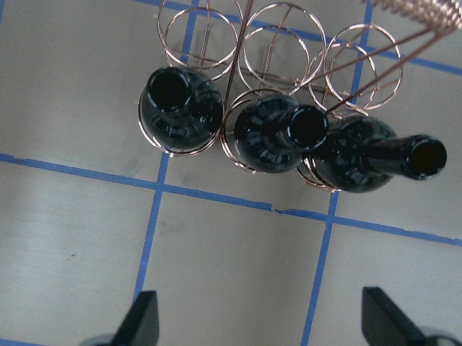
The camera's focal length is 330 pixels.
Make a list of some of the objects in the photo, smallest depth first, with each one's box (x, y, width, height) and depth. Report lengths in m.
- dark glass bottle: [139, 67, 84, 84], 0.194 m
- dark glass bottle: [235, 95, 93, 78], 0.254 m
- dark glass bottle: [308, 115, 139, 77], 0.281 m
- copper wire bottle rack: [155, 0, 307, 173], 0.459 m

